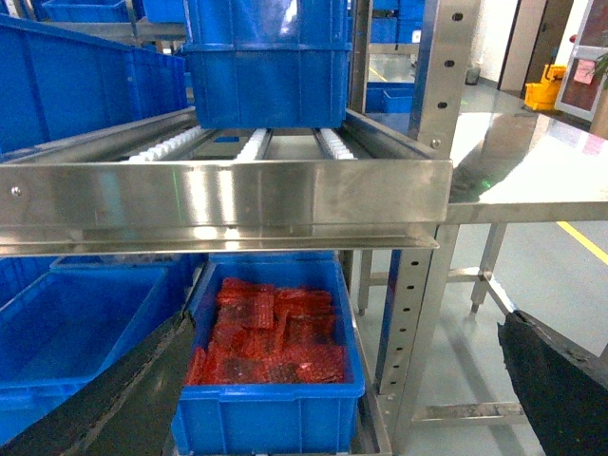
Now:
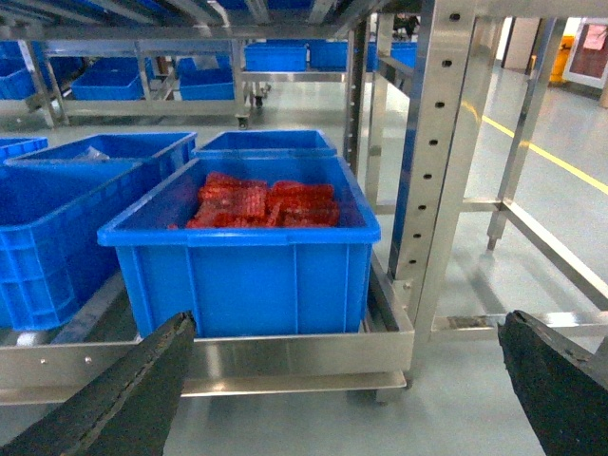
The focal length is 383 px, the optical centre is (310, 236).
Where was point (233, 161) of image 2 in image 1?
[245, 265]
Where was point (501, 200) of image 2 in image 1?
[482, 273]
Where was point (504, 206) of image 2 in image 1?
[485, 279]
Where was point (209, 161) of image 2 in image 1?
[225, 266]
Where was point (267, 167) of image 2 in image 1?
[274, 270]
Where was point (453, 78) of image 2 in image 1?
[420, 272]
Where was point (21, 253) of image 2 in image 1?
hidden
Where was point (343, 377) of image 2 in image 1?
out of view
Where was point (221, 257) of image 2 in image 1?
[244, 406]
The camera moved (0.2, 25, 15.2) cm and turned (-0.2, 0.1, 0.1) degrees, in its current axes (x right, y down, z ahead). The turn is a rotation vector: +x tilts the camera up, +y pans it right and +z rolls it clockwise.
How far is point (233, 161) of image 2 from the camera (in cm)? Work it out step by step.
Same point in image 1: (245, 265)
Lens distortion: small
Corrected for the turn = (245, 265) rotated by (0.2, -0.1, -0.1) degrees = (244, 264)
Shift in y = 264 − 161 = 103 px
Pixels from centre = 264 − 236 = 28 px
Depth = (focal length × move down − pixels from centre × move ahead) / shift = (383 × 25 − 28 × 15.2) / 103 = (9575 − 425.6) / 103 = 9149.4 / 103 = 88.8 cm
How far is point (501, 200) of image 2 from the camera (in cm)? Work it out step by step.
Same point in image 1: (482, 273)
Lens distortion: small
Corrected for the turn = (482, 273) rotated by (0.2, -0.1, -0.1) degrees = (481, 271)
Shift in y = 271 − 200 = 71 px
Pixels from centre = 271 − 236 = 35 px
Depth = (focal length × move down − pixels from centre × move ahead) / shift = (383 × 25 − 35 × 15.2) / 71 = (9575 − 532) / 71 = 9043 / 71 = 127.4 cm
